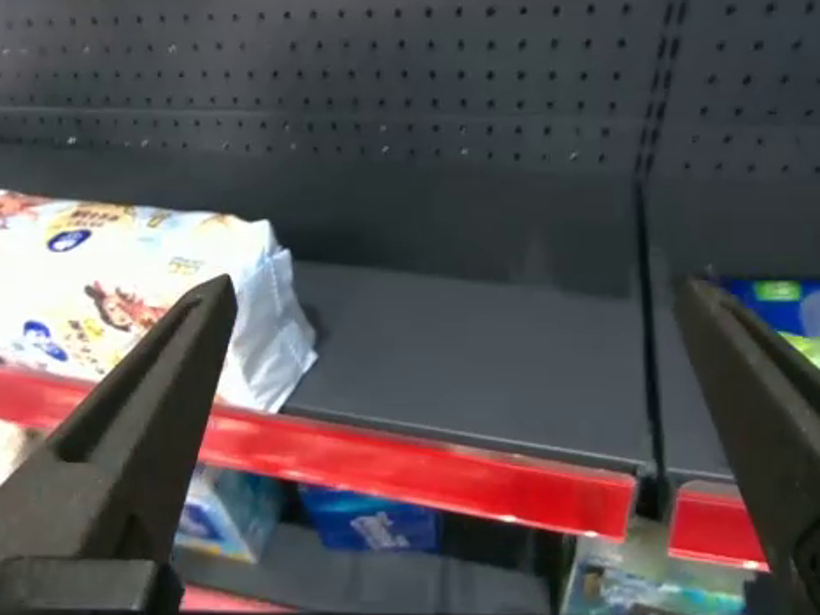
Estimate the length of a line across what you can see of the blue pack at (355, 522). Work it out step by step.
Real span ≈ 14.6 cm
Edge pixels: (309, 515), (439, 536)
Span in pixels = √((439 − 309)² + (536 − 515)²) = 132 px
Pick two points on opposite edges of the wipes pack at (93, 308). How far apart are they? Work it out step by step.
Real span ≈ 10.8 cm
Edge pixels: (82, 377), (110, 205)
Span in pixels = √((110 − 82)² + (377 − 205)²) = 174 px
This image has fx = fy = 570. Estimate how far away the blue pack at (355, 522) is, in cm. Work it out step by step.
Depth = focal length × real span ÷ span in pixels = 570 × 14.6 ÷ 132 = 63.0 cm
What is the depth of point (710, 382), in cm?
10.9
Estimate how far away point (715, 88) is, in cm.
43.5
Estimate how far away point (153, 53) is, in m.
0.534
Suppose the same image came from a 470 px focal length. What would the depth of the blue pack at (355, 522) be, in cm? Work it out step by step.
Depth = focal length × real span ÷ span in pixels = 470 × 14.6 ÷ 132 = 52.0 cm
